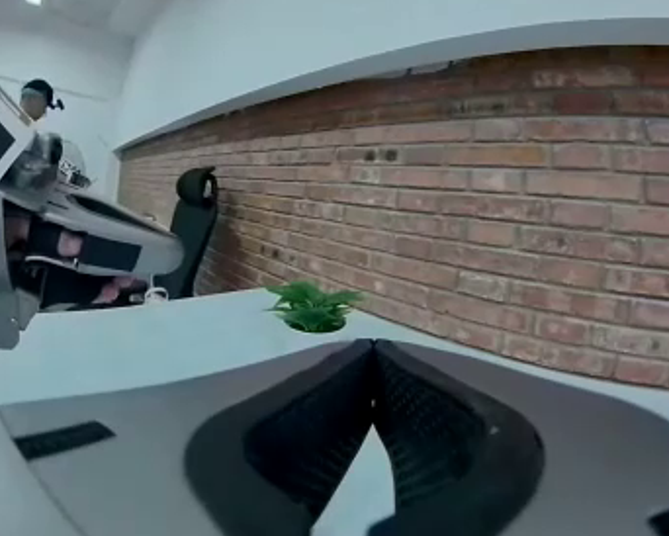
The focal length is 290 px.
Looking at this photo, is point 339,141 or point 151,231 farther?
point 339,141

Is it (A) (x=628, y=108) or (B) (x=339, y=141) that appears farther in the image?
(B) (x=339, y=141)

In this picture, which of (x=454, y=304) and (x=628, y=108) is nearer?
(x=628, y=108)

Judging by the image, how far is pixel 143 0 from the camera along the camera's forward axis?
230.1cm

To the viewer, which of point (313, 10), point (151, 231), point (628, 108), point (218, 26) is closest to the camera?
point (151, 231)

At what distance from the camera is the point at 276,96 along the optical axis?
973mm

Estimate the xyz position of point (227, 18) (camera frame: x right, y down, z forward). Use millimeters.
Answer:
(-571, -1156, 1089)

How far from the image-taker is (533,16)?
0.328 m

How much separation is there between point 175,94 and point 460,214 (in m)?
1.833

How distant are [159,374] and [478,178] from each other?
2.355ft

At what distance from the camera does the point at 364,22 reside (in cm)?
57.7

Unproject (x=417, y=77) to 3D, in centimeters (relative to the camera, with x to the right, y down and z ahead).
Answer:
(20.9, -49.3, 64.1)

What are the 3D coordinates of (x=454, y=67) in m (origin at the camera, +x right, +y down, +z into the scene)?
(0.287, -0.481, 0.568)

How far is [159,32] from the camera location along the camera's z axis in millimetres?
2091

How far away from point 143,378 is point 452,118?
804mm

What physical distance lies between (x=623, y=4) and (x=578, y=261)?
0.486m

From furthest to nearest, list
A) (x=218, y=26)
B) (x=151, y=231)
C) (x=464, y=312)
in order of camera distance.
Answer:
(x=218, y=26), (x=464, y=312), (x=151, y=231)

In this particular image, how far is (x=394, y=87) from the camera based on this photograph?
692 millimetres

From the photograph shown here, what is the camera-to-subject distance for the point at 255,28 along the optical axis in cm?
91.9

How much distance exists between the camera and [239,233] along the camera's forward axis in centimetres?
128.3

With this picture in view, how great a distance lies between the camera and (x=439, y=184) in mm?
647

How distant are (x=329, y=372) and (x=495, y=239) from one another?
23.47 inches

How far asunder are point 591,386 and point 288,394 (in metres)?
0.648
